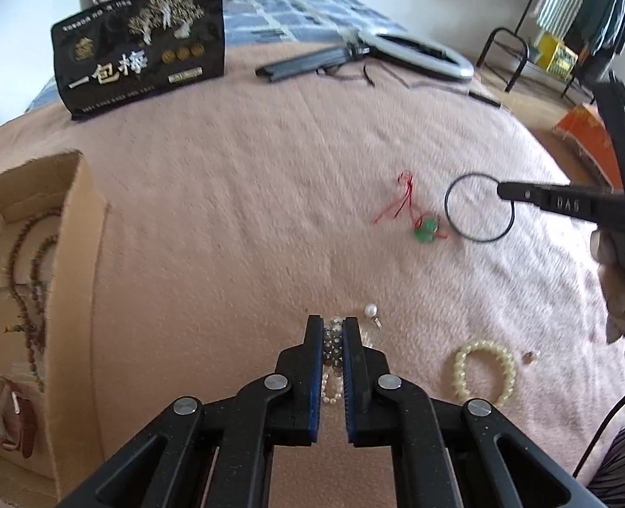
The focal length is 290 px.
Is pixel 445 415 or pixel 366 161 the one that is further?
pixel 366 161

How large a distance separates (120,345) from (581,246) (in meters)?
0.51

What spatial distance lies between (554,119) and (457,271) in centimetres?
205.8

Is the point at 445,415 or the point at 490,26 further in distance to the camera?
the point at 490,26

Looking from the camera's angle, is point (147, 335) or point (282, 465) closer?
point (282, 465)

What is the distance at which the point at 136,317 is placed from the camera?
0.574 ft

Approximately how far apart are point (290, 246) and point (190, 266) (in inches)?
2.98

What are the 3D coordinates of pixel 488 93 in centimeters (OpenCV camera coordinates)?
(35.6, -32.9, 45.1)

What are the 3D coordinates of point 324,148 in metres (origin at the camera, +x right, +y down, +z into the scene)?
(0.011, -0.105, 0.277)

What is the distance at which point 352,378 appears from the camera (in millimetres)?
81

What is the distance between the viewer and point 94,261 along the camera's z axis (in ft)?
0.60

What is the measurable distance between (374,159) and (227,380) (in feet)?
0.78

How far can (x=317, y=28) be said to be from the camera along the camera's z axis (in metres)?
0.53

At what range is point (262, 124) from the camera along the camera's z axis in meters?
0.29

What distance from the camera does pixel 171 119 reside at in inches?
11.12

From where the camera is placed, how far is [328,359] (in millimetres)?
110

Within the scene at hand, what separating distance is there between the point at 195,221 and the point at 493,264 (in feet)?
0.86

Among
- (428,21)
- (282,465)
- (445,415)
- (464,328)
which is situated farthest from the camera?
(428,21)

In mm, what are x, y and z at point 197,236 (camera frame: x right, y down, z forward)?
(-89, -13, 212)

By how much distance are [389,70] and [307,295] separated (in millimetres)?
410

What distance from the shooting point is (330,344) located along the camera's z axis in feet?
0.36

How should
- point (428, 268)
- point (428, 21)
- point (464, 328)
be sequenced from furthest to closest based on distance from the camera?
point (428, 21) > point (428, 268) > point (464, 328)

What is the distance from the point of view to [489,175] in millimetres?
295
